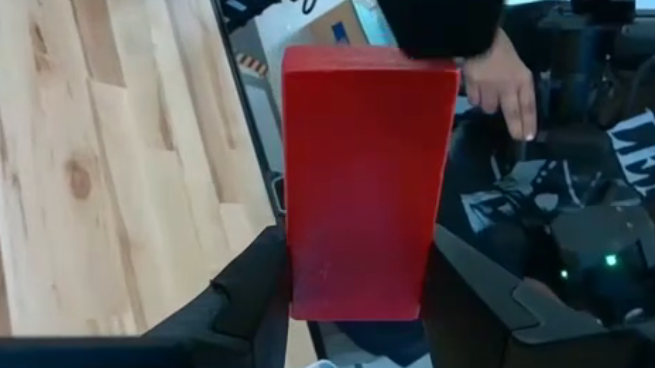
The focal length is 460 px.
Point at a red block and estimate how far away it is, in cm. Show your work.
Position in the image: (370, 100)
Edge pixels: (285, 183), (439, 183)
Size in the image = 439 - 285 = 154 px
Real size ≈ 2.9 cm
Distance = focal length * real size / size in the image = 460 * 2.9 / 154 = 8.7 cm
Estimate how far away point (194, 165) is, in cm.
49.1
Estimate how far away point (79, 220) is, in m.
0.35
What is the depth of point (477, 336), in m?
0.07
